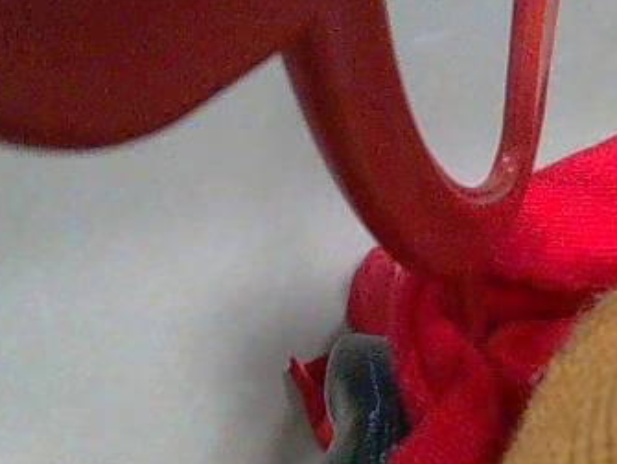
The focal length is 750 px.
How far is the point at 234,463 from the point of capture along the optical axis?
0.617 m

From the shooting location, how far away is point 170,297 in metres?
0.642

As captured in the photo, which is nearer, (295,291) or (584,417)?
(584,417)

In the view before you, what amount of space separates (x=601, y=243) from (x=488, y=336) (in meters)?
0.019

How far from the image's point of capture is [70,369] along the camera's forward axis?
25.67 inches

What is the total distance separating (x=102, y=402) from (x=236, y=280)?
0.153 meters

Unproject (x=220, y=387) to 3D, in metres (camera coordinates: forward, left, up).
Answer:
(0.626, 0.072, -0.130)

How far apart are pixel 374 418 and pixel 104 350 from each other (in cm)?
60.3

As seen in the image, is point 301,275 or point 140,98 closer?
point 140,98

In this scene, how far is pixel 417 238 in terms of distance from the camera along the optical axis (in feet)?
0.220

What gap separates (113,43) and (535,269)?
0.178 feet

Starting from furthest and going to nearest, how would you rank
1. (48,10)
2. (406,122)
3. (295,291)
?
(295,291) > (406,122) > (48,10)

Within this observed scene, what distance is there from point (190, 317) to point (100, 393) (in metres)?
0.100

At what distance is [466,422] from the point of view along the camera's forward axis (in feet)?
0.205

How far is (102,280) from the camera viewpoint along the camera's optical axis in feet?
2.150

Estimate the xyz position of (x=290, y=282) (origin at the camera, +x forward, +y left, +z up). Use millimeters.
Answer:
(625, 14, -43)

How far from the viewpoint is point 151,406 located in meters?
0.635

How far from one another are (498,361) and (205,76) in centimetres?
3.9

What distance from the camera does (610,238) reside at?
0.282 feet

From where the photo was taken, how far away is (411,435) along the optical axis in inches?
2.63

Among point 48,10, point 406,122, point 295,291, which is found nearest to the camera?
point 48,10

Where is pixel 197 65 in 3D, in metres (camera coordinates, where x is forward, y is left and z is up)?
(0.048, 0.007, 0.010)
